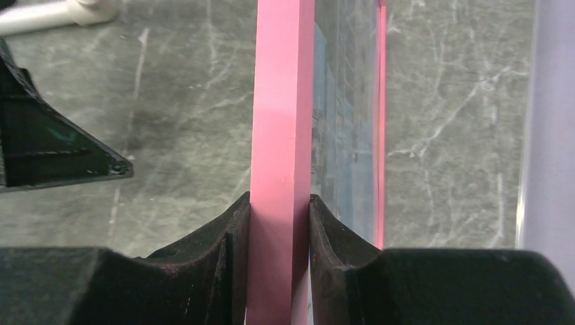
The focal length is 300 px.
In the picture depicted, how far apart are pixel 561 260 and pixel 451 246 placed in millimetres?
170

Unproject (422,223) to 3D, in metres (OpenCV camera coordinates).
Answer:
(0.195, 0.094, 0.441)

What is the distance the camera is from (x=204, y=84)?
0.402 metres

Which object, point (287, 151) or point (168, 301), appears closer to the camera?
point (168, 301)

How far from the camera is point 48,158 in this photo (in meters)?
0.208

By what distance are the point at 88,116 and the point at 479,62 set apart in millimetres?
584

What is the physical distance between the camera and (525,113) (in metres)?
0.484

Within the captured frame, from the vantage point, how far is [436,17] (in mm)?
464

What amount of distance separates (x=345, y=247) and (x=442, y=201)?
1.407 feet

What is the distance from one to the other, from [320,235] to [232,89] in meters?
0.353

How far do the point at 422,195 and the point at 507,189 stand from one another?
153 mm

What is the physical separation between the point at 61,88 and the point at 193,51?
0.567ft

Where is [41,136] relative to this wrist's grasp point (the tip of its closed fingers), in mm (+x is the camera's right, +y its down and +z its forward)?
(-171, -36, 55)

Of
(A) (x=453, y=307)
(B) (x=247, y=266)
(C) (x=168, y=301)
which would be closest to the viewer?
(A) (x=453, y=307)

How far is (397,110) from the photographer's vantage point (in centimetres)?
44.2

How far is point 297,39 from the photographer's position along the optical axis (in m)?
0.125

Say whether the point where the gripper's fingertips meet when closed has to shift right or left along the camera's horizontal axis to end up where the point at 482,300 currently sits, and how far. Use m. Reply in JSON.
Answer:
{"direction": "right", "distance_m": 0.026}

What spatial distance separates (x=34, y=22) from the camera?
0.355 metres

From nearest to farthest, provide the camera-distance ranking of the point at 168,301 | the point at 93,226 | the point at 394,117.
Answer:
1. the point at 168,301
2. the point at 93,226
3. the point at 394,117

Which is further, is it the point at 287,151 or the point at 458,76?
the point at 458,76

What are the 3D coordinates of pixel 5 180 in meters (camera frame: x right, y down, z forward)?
(-0.186, 0.012, 0.188)

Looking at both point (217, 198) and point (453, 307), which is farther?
point (217, 198)

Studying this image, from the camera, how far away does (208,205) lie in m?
0.393

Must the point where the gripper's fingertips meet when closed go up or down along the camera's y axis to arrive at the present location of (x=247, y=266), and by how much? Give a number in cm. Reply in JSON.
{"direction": "down", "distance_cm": 2.2}

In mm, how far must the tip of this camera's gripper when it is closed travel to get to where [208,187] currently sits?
269

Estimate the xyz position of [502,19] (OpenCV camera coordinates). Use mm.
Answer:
(351, -237, 486)

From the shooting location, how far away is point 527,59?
0.490 meters
